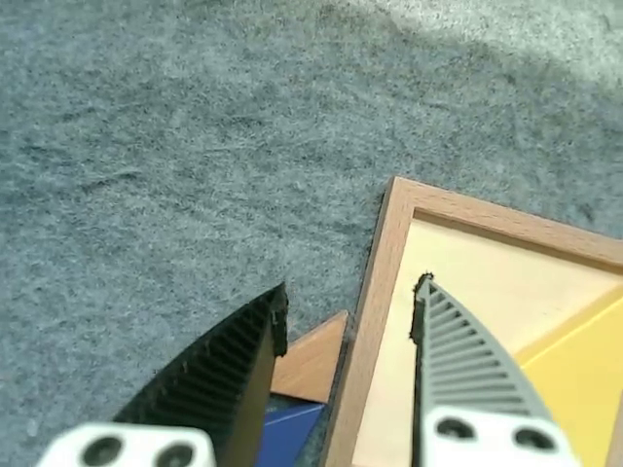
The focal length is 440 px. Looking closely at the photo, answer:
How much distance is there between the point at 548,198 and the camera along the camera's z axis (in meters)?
0.185

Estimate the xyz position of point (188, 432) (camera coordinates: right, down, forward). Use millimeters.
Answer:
(-21, 34, 75)

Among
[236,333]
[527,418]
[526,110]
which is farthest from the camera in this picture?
[526,110]

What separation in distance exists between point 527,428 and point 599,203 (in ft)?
0.482

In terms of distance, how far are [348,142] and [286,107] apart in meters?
0.028

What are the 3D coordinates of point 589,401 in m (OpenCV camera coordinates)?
(0.110, 0.067, 0.174)

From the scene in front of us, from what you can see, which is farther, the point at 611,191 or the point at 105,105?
the point at 611,191

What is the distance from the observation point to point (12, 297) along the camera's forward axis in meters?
0.159

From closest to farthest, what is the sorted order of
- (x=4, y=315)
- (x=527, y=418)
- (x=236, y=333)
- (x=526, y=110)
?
1. (x=527, y=418)
2. (x=236, y=333)
3. (x=4, y=315)
4. (x=526, y=110)

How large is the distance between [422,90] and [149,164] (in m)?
0.111

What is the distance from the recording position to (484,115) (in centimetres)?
17.9

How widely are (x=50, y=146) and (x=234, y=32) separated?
0.262 ft

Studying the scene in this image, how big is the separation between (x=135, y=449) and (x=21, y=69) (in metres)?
0.149

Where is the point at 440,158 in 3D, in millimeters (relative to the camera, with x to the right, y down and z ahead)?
(52, -30, 178)

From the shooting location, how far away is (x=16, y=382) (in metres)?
0.159

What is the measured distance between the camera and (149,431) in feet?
0.245

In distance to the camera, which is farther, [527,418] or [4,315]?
[4,315]

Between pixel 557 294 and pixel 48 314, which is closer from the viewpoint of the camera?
pixel 48 314

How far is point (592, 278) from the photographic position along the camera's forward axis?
0.185 metres

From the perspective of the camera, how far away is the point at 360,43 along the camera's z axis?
0.576 ft

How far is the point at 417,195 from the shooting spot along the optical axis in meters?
0.168

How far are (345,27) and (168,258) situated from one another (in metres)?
0.113

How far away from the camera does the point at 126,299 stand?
16.3 cm
